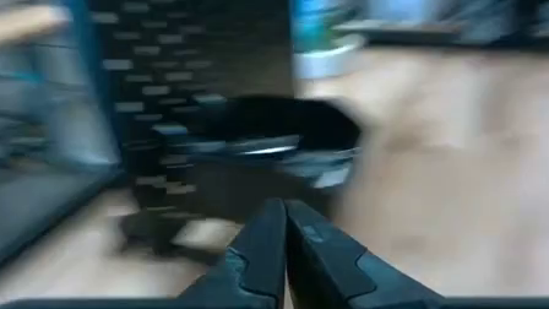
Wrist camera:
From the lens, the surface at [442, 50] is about 66 centimeters away.
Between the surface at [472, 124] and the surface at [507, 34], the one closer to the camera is the surface at [472, 124].
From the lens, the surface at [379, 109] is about 50 centimeters away.
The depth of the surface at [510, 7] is 64 centimeters.
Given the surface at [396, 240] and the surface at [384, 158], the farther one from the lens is the surface at [384, 158].
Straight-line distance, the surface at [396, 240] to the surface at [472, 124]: 21 centimeters.
